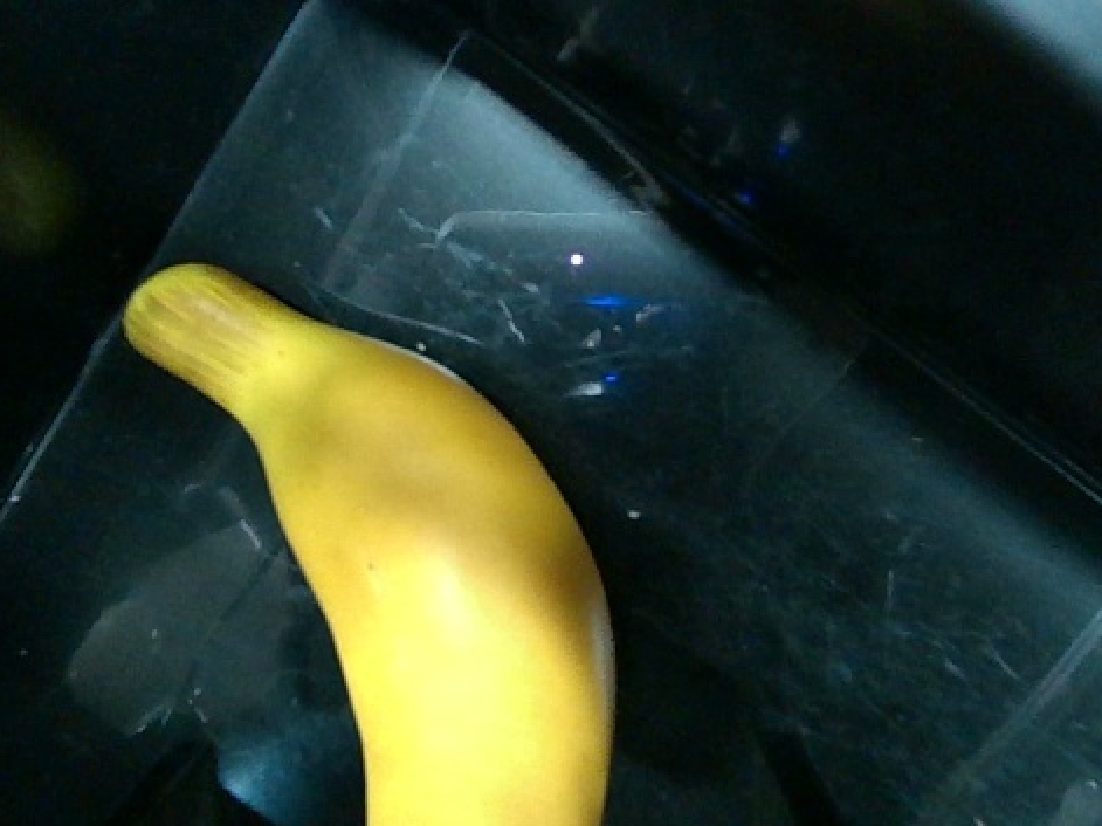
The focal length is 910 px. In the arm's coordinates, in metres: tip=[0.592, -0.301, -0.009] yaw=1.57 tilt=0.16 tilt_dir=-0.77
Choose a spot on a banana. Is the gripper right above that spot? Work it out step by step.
Banana: at (448, 639)
Going straight down, the gripper lands at: (490, 757)
Gap right in the image ≈ 0.002 m
Gap up in the image ≈ 0.040 m
Image right, in the arm's axes = (cos(yaw), sin(yaw)) = (cos(1.57), sin(1.57)) = (0.001, 1.000)
Image up, in the arm's axes = (-sin(yaw), cos(yaw)) = (-1.000, 0.001)
Move = gap right · image right + gap up · image up = 0.002 · (0.001, 1.000) + 0.040 · (-1.000, 0.001) = (-0.040, 0.002) m
New position = tip + move = (0.592, -0.301) + (-0.040, 0.002) = (0.552, -0.299) m
Distance to move = √((-0.040)² + 0.002²) = 0.040 m
Lined up (within 0.02 m)? 0.040 ≥ 0.02, so no
